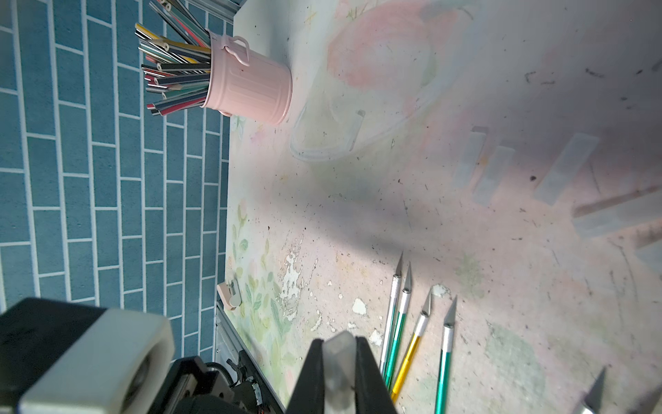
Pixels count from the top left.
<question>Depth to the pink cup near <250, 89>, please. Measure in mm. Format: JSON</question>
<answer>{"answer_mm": 330}</answer>
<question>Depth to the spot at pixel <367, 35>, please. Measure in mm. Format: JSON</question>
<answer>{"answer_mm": 255}</answer>
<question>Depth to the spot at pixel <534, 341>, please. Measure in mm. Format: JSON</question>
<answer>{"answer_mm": 156}</answer>
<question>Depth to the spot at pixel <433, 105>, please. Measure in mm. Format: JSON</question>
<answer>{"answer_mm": 203}</answer>
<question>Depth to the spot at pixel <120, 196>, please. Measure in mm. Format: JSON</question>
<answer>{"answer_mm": 510}</answer>
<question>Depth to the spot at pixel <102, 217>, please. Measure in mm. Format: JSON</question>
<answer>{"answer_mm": 496}</answer>
